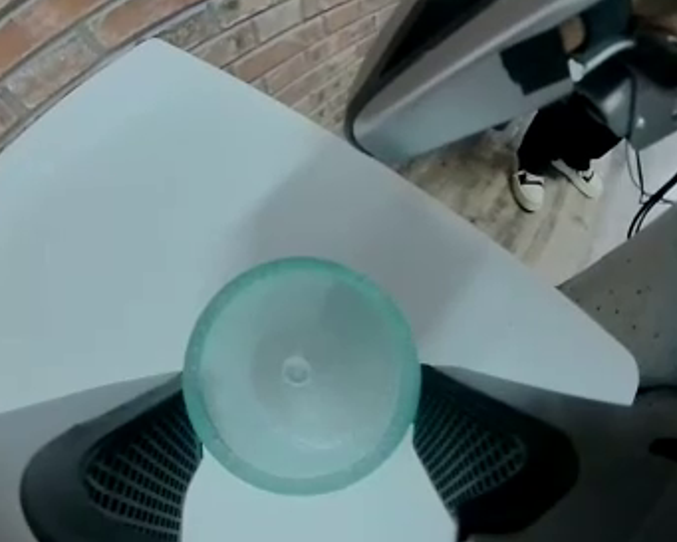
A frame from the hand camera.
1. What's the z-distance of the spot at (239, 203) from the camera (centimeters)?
19.7 cm
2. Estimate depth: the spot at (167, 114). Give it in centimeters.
22.9 cm
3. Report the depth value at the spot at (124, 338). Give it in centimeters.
16.5 cm
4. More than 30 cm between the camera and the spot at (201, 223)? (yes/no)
no
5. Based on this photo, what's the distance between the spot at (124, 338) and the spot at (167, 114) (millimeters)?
203 mm
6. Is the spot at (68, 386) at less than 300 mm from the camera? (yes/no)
yes
